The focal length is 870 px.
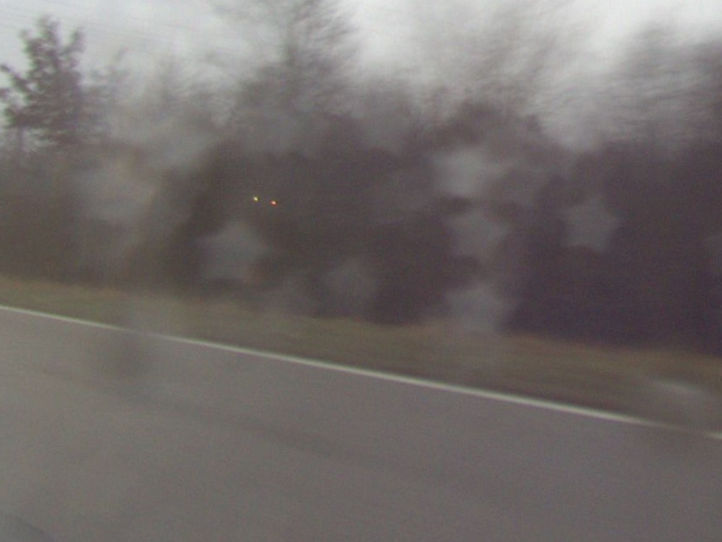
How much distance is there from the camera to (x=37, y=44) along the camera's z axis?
1122 inches

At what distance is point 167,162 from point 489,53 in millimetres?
9171

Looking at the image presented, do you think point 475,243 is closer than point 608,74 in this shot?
No

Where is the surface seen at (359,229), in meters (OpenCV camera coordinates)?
(0.01, -0.72, 15.52)

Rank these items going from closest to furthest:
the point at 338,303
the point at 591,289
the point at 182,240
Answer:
the point at 591,289 → the point at 338,303 → the point at 182,240

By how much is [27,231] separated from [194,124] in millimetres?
9282

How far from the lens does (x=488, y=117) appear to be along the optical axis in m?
15.5

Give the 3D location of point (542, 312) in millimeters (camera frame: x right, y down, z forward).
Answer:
(2360, 542, 11226)

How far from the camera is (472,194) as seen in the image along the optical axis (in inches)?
552

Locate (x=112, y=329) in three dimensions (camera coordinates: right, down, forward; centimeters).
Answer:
(-331, 75, 1298)

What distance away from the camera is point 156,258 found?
71.9 feet

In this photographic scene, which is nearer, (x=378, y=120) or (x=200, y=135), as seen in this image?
(x=378, y=120)

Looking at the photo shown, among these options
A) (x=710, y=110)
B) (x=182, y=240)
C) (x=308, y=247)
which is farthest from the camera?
(x=182, y=240)

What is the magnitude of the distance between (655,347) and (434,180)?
475 cm

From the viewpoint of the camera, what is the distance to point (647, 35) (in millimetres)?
14088

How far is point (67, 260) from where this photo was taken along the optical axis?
1036 inches

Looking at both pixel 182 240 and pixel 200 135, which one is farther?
pixel 200 135

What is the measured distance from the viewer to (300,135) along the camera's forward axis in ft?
60.7

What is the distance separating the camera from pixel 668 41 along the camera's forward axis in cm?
1400

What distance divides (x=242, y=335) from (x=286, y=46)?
29.6 feet

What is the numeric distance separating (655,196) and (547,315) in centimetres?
214

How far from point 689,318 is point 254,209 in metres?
10.8

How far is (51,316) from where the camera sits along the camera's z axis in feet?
50.4
